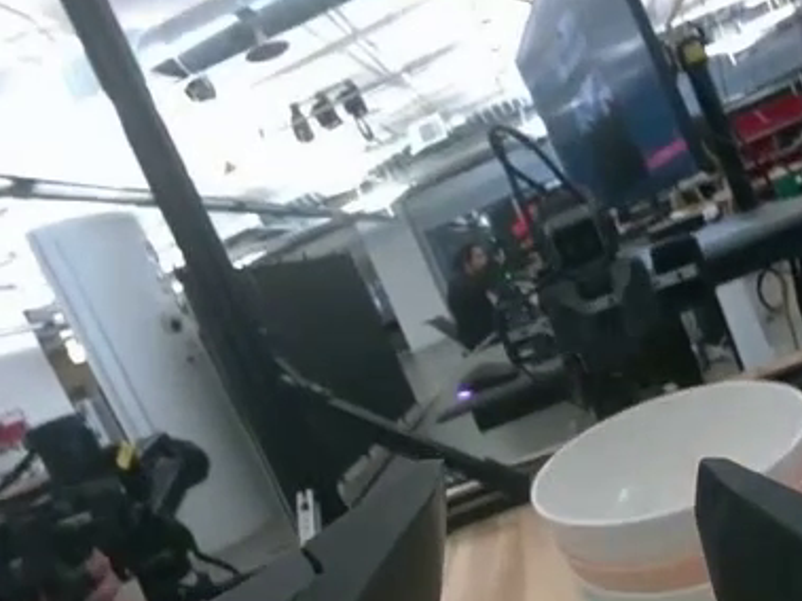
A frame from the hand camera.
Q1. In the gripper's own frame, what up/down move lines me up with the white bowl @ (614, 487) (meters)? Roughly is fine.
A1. 0.15 down

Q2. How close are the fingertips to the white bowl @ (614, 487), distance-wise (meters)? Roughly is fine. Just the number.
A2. 0.31

